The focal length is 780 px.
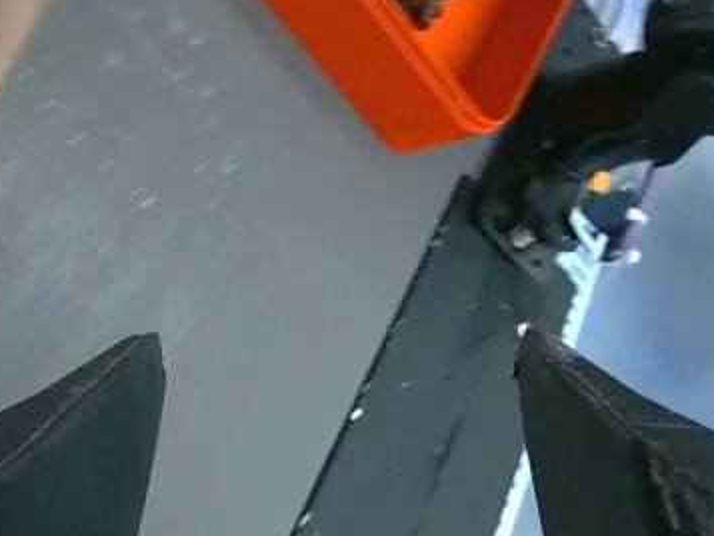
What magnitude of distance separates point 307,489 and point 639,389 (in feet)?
0.919

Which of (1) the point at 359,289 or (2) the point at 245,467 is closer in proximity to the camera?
(2) the point at 245,467

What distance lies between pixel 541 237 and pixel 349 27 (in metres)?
0.183

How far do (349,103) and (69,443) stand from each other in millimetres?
303

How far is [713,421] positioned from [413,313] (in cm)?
32.1

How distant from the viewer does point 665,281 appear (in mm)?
568

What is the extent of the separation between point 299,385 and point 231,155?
105 millimetres

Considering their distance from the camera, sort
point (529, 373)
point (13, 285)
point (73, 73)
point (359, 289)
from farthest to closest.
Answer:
point (359, 289) → point (73, 73) → point (13, 285) → point (529, 373)

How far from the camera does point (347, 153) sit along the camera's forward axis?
37.9 centimetres

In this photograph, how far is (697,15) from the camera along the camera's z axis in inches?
14.86

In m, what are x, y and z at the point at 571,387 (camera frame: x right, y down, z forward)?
(0.032, 0.018, 0.117)

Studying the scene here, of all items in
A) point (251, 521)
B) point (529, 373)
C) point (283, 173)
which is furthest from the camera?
point (283, 173)

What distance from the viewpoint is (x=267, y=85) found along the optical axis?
35.1 centimetres

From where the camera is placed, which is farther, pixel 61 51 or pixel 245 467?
pixel 245 467

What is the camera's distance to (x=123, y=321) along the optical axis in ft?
0.963

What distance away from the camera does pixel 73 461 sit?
0.102 meters

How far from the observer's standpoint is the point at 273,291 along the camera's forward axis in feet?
1.121

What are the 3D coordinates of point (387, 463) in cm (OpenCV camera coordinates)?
(1.4, 9.2, 37.3)

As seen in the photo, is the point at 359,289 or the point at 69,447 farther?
the point at 359,289

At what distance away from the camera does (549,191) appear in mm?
461

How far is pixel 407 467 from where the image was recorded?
0.380 m

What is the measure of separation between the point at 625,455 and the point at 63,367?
0.753ft

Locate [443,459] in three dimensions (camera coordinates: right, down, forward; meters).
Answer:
(0.043, 0.096, 0.397)
